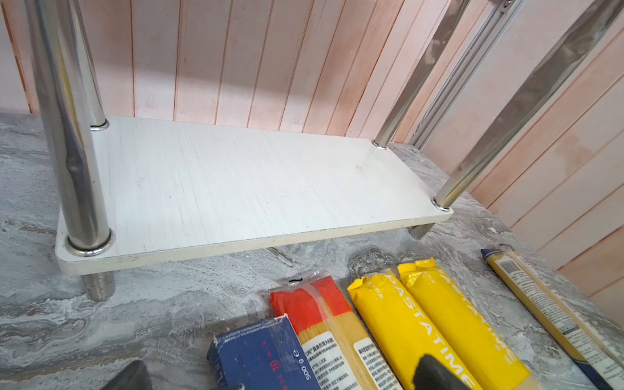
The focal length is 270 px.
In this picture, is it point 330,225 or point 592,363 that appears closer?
point 330,225

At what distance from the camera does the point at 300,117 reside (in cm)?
63.5

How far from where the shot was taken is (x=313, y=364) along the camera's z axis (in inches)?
8.97

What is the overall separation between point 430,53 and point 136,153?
1.479ft

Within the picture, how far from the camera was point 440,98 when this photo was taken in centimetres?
83.5

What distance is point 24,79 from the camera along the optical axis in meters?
0.35

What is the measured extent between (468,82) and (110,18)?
0.82 meters

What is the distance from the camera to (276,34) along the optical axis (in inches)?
19.77

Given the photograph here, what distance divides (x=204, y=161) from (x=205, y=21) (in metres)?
0.26

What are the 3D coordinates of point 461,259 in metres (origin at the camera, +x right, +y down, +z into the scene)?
(0.256, 0.107, 0.496)

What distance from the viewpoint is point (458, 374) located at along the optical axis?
281 mm

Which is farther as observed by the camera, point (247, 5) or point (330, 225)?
point (247, 5)

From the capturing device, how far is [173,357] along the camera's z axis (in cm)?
20.7

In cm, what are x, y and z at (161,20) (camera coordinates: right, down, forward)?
(-22.6, -24.1, 40.0)

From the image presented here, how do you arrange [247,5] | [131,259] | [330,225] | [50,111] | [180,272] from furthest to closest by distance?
[247,5] → [330,225] → [180,272] → [131,259] → [50,111]

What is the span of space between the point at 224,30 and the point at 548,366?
26.04 inches

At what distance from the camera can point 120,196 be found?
22.4 centimetres

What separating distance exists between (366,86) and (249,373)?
2.084 feet

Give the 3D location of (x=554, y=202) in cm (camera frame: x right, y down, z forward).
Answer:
(53.4, 2.1, 67.1)

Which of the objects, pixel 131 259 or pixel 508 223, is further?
pixel 508 223

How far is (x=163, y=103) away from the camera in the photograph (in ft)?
1.52

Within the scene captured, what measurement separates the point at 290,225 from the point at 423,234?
29.3cm

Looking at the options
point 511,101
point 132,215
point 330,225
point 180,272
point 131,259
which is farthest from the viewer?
point 511,101
